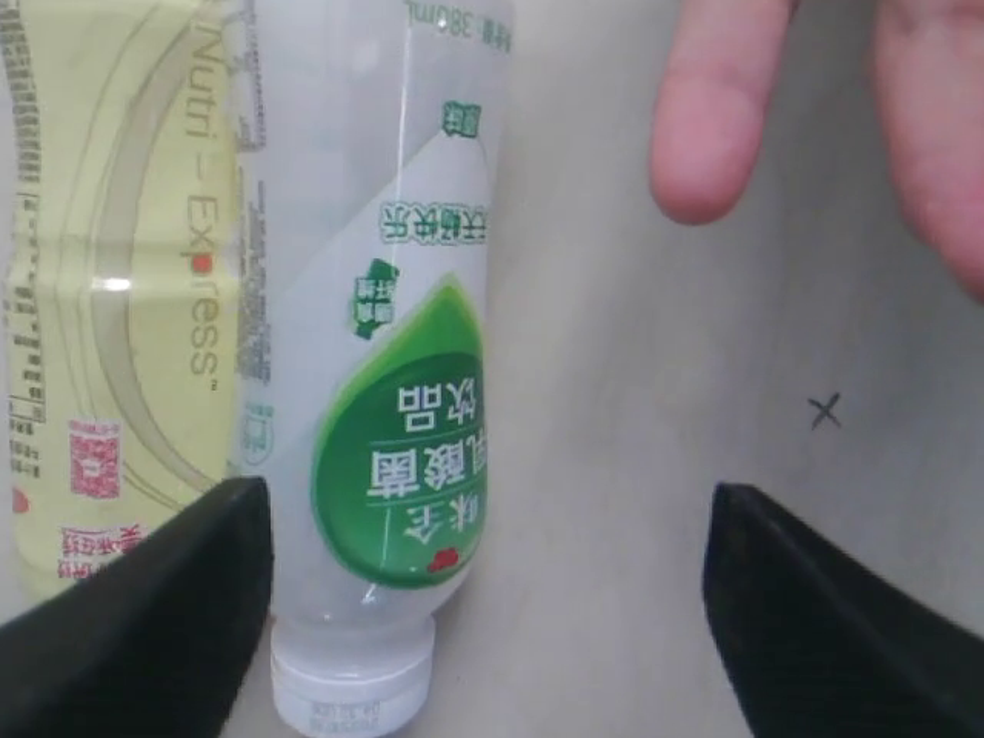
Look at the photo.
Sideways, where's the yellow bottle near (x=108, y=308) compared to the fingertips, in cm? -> 9.0 cm to the left
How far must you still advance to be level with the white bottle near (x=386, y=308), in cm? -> 4.6 cm
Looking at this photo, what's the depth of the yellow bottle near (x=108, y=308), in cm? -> 17.6 cm
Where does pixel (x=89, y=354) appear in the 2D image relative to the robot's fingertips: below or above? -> above
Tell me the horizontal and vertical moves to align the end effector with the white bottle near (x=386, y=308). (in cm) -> 2.3 cm to the left; 2.3 cm up
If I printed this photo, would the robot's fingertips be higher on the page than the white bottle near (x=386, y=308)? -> no
